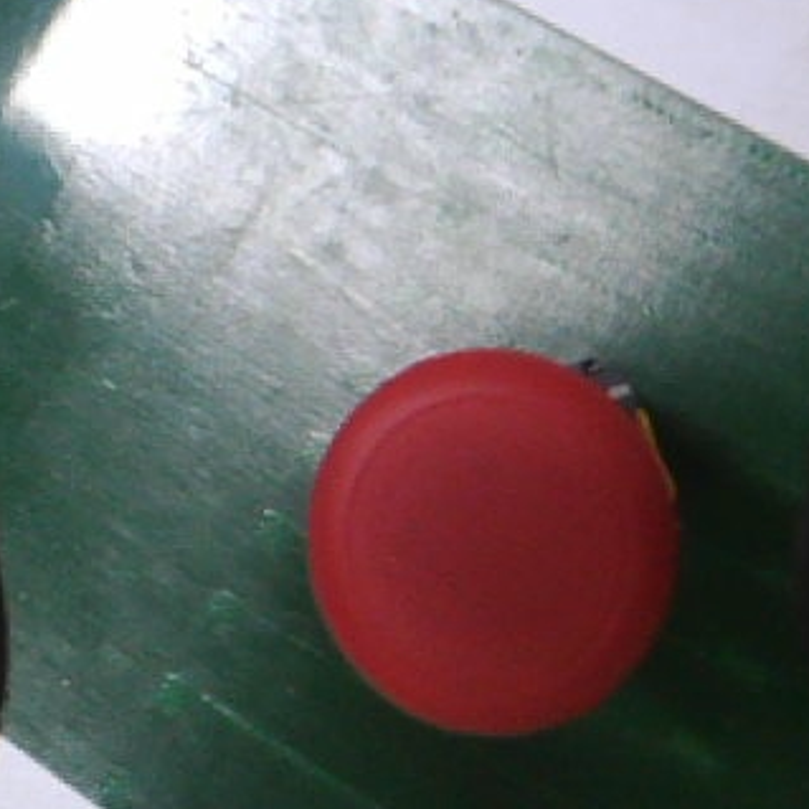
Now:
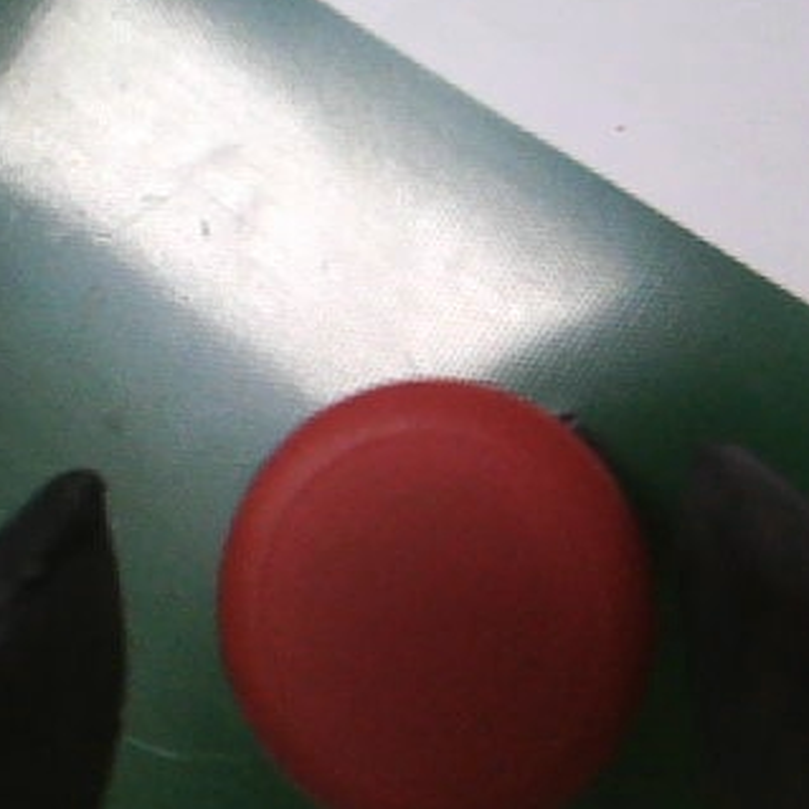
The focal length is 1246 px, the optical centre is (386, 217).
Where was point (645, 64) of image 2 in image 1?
out of view
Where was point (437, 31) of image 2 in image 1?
out of view
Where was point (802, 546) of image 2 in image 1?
on the gripper
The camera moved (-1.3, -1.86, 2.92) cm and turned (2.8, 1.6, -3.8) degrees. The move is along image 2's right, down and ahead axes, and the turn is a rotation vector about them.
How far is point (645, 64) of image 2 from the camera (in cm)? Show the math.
Match in image 1: out of view, so can't triangulate
Depth ≈ 26.2 cm
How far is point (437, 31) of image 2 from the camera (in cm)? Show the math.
Match in image 1: out of view, so can't triangulate
Depth ≈ 26.7 cm
